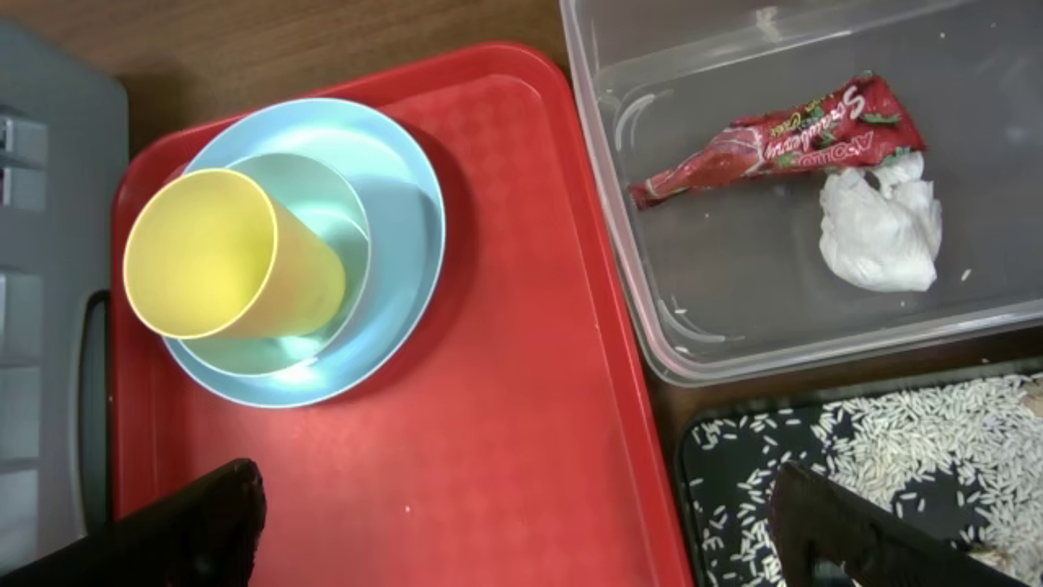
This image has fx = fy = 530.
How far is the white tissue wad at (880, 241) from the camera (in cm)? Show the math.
Real size ≈ 5.8 cm
Edges: (880, 167), (880, 291)
Size in the image = 291 - 167 = 124 px
Depth = focal length * real size / size in the image = 530 * 5.8 / 124 = 24.8 cm
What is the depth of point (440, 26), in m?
0.34
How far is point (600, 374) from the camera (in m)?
0.27
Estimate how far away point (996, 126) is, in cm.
26.5
